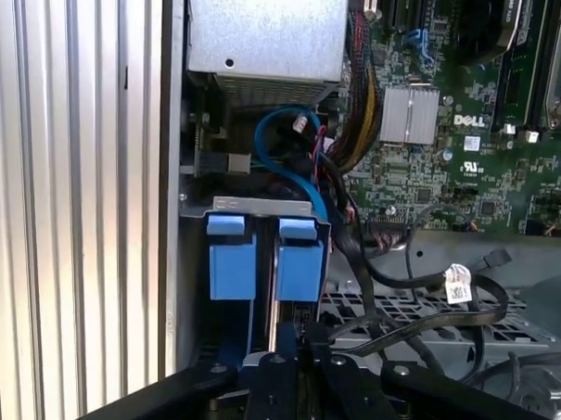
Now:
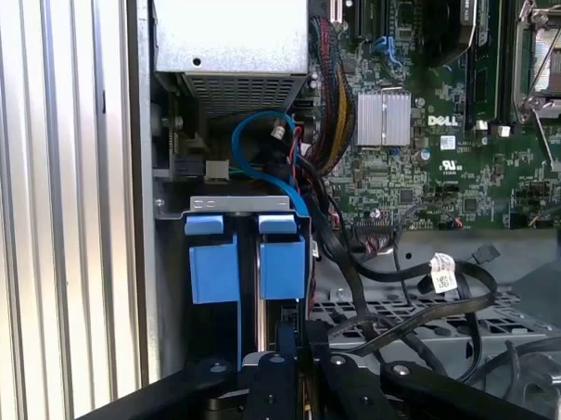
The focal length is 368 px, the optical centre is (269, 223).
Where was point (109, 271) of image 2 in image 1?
[125, 247]
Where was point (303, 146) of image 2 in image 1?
[326, 141]
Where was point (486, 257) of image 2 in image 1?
[497, 261]
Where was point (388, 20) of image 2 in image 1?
[425, 12]
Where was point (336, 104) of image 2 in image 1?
[363, 104]
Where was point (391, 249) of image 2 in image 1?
[403, 247]
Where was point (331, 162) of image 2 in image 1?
[353, 160]
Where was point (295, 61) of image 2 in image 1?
[329, 68]
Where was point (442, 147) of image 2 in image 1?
[466, 148]
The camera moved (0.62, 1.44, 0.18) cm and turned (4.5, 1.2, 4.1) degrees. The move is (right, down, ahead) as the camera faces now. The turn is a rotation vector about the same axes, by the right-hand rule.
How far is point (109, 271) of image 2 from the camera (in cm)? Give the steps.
Match in image 1: (125, 247)
Lens distortion: small
With the camera's turn undone = (125, 247) rotated by (-4.5, -1.2, -4.1) degrees = (118, 287)
Disparity in y = 287 - 271 = 16 px
Pixels from centre = 287 - 223 = 64 px
Depth = (focal length * move down - pixels from centre * move ahead) / disparity = (368 * 1.44 - 64 * 0.18) / 16 = (529.92 - 11.52) / 16 = 518.4 / 16 = 32.4 cm
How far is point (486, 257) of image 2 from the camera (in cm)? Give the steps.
Match in image 1: (497, 261)
Lens distortion: small
With the camera's turn undone = (497, 261) rotated by (-4.5, -1.2, -4.1) degrees = (492, 274)
Disparity in y = 274 - 257 = 17 px
Pixels from centre = 274 - 223 = 51 px
Depth = (focal length * move down - pixels from centre * move ahead) / disparity = (368 * 1.44 - 51 * 0.18) / 17 = (529.92 - 9.18) / 17 = 520.74 / 17 = 30.6 cm
